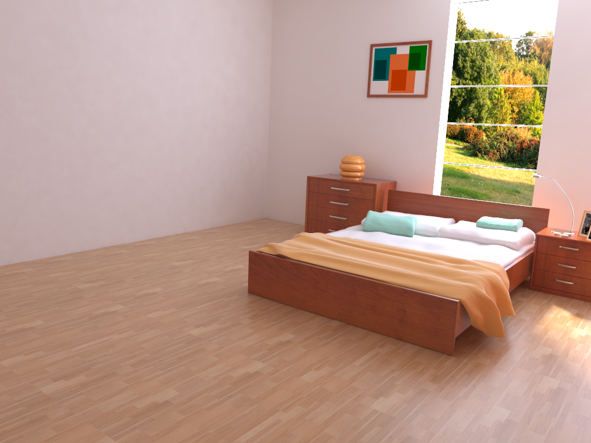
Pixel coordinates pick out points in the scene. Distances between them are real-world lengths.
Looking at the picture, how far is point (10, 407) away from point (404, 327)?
74.3 inches

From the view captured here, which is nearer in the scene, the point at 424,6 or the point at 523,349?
the point at 523,349

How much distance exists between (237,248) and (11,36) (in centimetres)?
241

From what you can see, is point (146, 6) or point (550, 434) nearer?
point (550, 434)

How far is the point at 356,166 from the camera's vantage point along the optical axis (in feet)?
16.6

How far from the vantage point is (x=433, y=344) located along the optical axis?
8.83 ft

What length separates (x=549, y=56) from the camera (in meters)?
6.02

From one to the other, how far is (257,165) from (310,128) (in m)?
0.78

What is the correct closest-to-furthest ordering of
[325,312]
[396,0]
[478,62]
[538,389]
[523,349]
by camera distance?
[538,389]
[523,349]
[325,312]
[396,0]
[478,62]

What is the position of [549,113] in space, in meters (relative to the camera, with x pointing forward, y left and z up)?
(4.22, -2.10, 0.89)

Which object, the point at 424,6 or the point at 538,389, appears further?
the point at 424,6

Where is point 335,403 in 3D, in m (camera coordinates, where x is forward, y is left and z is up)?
(2.14, -0.17, -0.76)

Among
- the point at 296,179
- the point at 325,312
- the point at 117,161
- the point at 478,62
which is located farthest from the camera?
the point at 478,62

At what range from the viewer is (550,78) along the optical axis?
418 cm

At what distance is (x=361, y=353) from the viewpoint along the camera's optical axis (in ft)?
8.61

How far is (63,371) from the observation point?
2.31m

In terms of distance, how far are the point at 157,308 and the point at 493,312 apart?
1939 millimetres

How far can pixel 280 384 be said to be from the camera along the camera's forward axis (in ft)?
7.48

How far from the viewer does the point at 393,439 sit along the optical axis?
191cm

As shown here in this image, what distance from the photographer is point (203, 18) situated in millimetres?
5036

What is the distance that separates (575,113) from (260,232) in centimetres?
308

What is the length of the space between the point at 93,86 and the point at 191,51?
1135 millimetres

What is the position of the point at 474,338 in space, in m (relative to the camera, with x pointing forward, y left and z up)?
(2.87, -1.00, -0.66)
